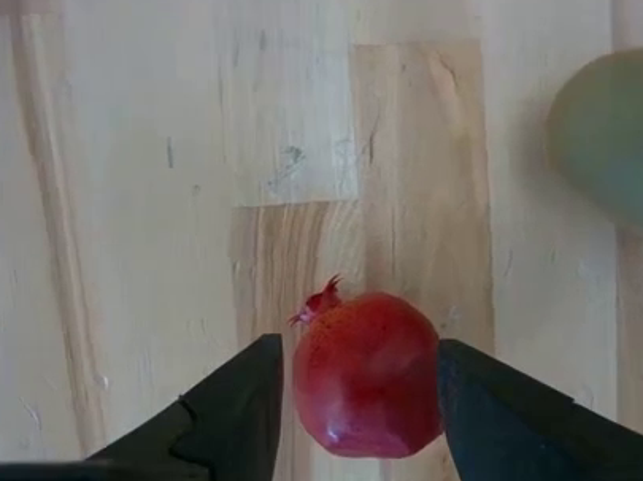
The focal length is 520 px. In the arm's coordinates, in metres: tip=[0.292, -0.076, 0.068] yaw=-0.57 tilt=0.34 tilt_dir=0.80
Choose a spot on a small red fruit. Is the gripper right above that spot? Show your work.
Small red fruit: at (364, 373)
Where the gripper would land: (346, 339)
Gap right in the picture ≈ 0.004 m
Gap up in the picture ≈ -0.008 m
Picture right, in the arm's axes = (cos(yaw), sin(yaw)) = (cos(-0.57), sin(-0.57)) = (0.842, -0.540)
Picture up, in the arm's axes = (-sin(yaw), cos(yaw)) = (0.540, 0.842)
Move = gap right × picture right + gap up × picture up = 0.004 × (0.842, -0.540) + (-0.008) × (0.540, 0.842) = (-0.001, -0.009) m
New position = tip + move = (0.292, -0.076) + (-0.001, -0.009) = (0.291, -0.085) m
Length of the move = √((-0.001)² + (-0.009)²) = 0.009 m
Lined up (within 0.02 m)? 0.009 < 0.02, so yes
